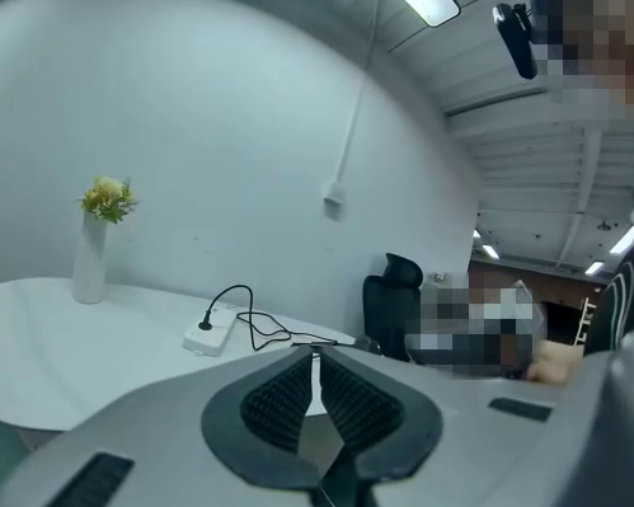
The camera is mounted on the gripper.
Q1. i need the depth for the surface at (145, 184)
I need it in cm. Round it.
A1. 55 cm

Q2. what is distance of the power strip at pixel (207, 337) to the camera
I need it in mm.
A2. 412 mm

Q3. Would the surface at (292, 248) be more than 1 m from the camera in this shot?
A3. No

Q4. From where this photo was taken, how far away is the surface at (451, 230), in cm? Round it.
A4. 156 cm

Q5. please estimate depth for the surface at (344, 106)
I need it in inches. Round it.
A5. 35 in

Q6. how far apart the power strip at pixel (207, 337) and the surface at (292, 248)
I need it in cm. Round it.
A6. 52 cm

